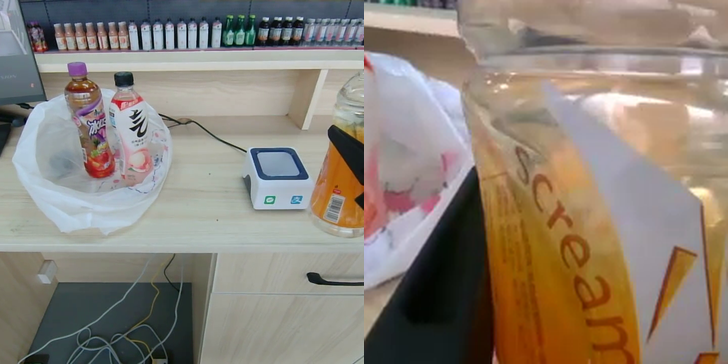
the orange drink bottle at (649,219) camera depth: 3 inches
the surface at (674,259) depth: 3 inches
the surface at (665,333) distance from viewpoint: 3 inches
